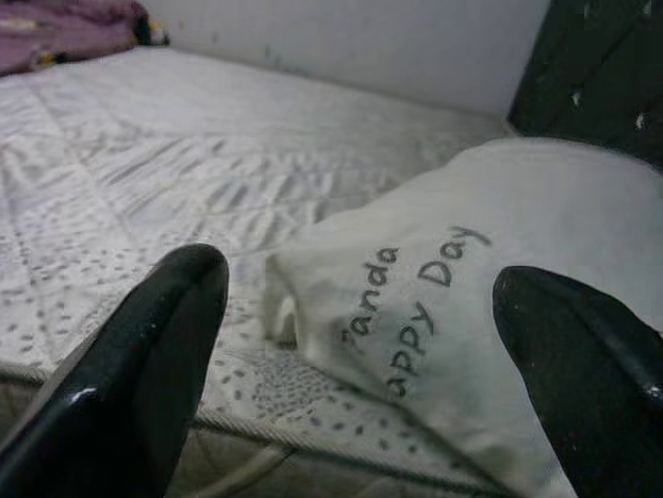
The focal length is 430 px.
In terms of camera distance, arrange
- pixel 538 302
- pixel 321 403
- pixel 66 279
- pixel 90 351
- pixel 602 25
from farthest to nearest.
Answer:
pixel 602 25 → pixel 66 279 → pixel 321 403 → pixel 538 302 → pixel 90 351

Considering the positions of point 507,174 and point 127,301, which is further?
point 507,174

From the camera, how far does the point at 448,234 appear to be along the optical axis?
12.63 inches

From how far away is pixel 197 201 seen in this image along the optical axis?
0.580 meters

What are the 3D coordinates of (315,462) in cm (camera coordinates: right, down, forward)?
(-1.1, 15.0, 30.0)

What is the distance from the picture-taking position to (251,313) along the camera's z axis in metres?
0.406

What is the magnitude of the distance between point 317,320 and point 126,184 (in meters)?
0.395

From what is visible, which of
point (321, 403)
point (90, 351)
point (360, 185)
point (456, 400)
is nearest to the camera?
point (90, 351)

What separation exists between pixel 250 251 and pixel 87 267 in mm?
165

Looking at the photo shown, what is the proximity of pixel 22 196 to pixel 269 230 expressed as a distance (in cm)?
29.5

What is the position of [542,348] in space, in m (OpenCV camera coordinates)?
(0.042, 0.020, 0.084)

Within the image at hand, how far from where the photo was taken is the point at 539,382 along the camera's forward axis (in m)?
0.086

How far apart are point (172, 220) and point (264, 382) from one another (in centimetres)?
27.6

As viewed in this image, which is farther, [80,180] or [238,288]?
[80,180]

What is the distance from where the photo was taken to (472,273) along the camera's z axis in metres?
0.294

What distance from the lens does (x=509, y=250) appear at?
0.302 meters

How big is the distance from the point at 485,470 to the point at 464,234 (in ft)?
0.530

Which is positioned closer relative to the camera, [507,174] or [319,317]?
[319,317]

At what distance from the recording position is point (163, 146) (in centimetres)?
72.1

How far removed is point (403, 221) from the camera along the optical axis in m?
0.344

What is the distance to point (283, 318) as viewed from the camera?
1.206ft

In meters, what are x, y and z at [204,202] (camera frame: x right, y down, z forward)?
(-0.173, -0.063, 0.581)

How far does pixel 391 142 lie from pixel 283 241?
1.806 feet
